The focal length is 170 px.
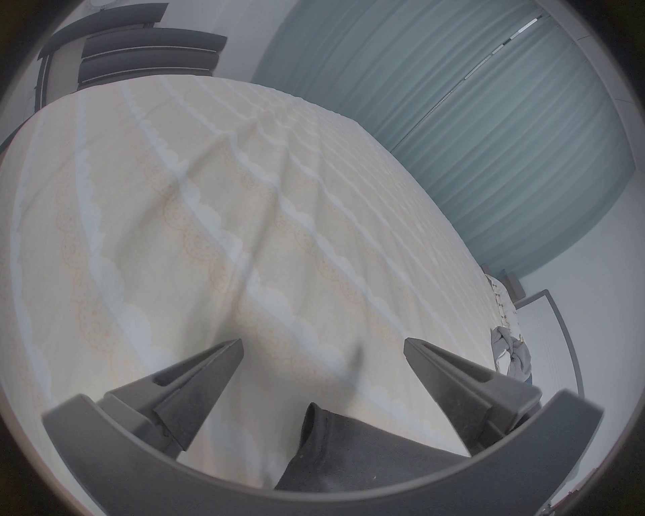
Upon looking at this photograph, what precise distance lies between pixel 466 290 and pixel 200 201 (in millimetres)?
626

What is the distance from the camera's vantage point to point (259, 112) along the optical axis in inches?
9.91

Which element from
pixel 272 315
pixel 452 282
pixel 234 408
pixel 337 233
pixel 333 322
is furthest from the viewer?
pixel 452 282

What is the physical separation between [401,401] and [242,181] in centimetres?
25.3

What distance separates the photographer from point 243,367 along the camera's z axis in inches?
3.21

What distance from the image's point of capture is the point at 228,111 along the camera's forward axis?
20.8cm

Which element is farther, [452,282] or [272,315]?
[452,282]

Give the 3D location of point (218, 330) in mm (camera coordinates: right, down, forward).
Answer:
(-57, 40, 84)

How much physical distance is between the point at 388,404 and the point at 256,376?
0.114 metres

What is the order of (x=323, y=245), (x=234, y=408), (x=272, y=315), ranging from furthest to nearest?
(x=323, y=245) → (x=272, y=315) → (x=234, y=408)

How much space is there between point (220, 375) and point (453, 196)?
5.174 feet

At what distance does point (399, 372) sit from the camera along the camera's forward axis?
139 millimetres

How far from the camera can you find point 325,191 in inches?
8.63

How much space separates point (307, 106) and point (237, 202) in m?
0.594

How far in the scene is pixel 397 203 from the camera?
39.0 cm

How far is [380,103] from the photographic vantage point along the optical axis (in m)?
1.016

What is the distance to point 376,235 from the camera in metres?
0.239

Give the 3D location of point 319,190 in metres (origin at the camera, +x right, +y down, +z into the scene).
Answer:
(-0.002, -0.085, 0.212)

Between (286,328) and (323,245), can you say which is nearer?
(286,328)

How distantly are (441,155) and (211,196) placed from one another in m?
1.484

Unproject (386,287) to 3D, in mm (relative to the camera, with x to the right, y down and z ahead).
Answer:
(74, 33, 192)

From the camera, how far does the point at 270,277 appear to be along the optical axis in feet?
0.390

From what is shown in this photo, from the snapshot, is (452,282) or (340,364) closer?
(340,364)
